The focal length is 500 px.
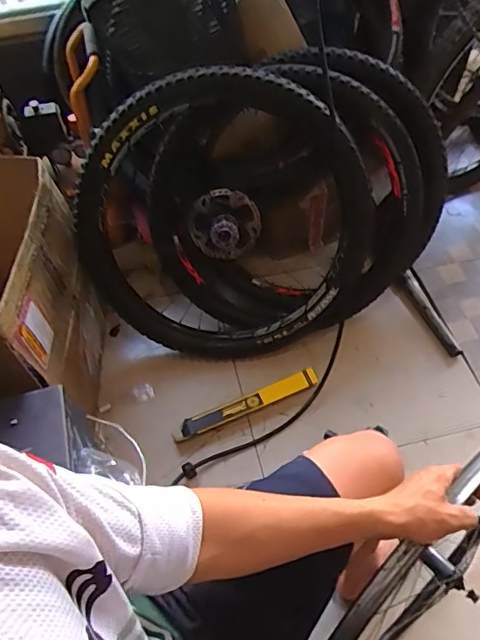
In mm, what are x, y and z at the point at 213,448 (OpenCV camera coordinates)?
(-64, 311, 1211)

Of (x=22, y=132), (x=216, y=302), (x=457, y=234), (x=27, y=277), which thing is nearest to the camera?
(x=27, y=277)

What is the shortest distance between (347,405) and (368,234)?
427 millimetres

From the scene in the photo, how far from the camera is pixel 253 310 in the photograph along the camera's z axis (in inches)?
54.75

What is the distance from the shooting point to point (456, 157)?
1631mm

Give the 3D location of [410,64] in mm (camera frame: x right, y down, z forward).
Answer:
(476, -712, 1400)

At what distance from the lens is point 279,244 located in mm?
1491

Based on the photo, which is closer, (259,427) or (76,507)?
(76,507)

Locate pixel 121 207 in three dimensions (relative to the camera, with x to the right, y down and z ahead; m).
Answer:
(-0.294, -0.279, 1.247)

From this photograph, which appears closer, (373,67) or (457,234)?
(373,67)

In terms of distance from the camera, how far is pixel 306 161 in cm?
125.7

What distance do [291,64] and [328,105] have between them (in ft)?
0.394

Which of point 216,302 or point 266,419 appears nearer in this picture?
point 266,419

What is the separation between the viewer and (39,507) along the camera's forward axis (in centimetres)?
28.4

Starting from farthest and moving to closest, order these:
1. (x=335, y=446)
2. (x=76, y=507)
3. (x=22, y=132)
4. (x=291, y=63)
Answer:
(x=22, y=132) → (x=291, y=63) → (x=335, y=446) → (x=76, y=507)

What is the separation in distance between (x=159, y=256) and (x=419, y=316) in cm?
73.9

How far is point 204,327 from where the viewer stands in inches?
53.99

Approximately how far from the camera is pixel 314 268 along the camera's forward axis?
1530mm

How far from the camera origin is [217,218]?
119.0 centimetres

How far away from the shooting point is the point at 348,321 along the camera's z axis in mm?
1351

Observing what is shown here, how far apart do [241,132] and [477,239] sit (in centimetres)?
86.8

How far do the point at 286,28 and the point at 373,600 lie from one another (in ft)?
3.714

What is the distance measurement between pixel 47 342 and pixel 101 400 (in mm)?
324
